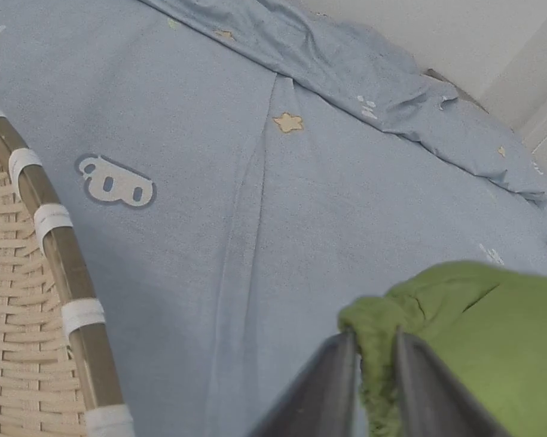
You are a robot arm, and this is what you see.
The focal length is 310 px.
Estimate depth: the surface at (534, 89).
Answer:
1025 mm.
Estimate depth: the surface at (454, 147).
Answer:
488 mm.
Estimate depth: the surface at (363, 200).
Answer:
292 mm.
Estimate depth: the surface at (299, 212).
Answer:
246 mm.
